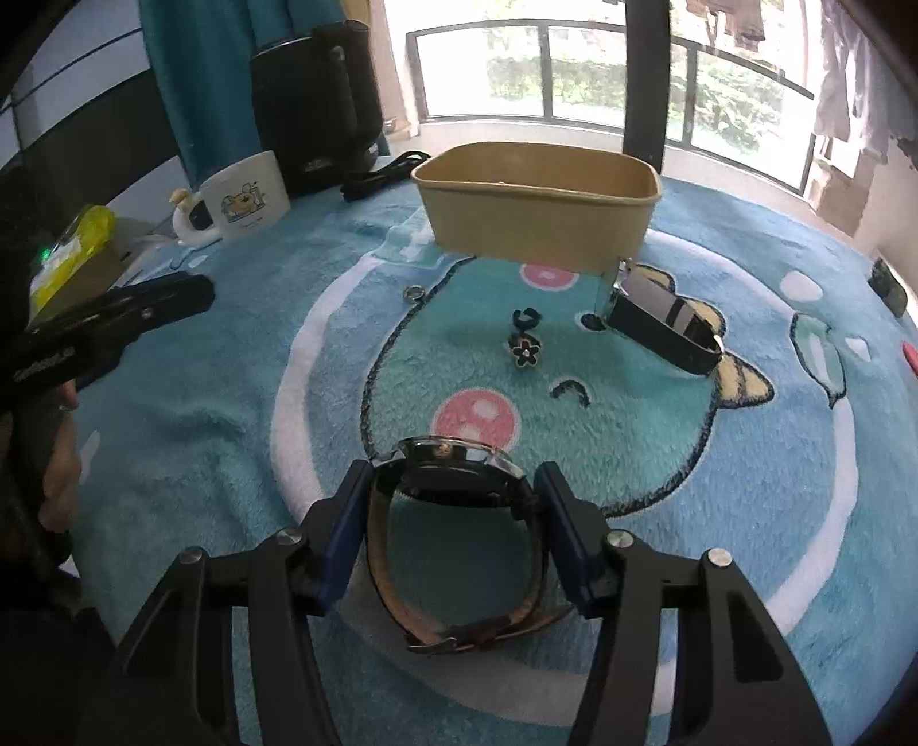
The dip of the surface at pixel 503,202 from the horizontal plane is 82 degrees.
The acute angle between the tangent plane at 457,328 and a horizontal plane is 0 degrees.
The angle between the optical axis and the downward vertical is 41 degrees.
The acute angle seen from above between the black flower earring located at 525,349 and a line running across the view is 81 degrees.
